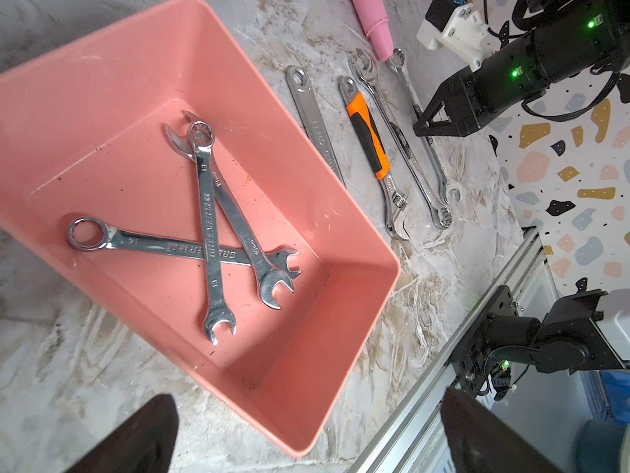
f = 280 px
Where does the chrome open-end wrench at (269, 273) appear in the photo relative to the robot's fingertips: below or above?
above
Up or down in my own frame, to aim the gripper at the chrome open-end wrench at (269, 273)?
down
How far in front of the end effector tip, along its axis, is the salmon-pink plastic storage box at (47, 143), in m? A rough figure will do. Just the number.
0.11
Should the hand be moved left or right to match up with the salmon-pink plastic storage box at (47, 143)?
left
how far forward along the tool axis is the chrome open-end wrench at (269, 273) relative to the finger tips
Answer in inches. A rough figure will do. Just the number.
6
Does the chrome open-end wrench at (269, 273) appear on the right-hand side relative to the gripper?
no
